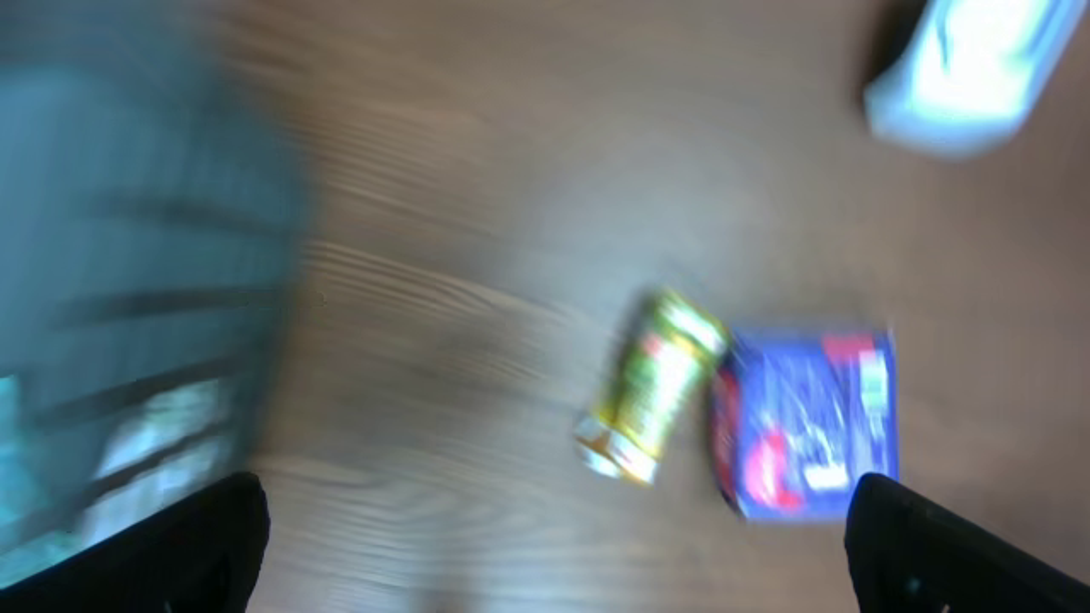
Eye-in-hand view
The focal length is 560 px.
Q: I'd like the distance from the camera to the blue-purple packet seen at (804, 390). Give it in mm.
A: Somewhere near 386mm.
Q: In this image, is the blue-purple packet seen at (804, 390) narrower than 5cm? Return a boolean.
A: false
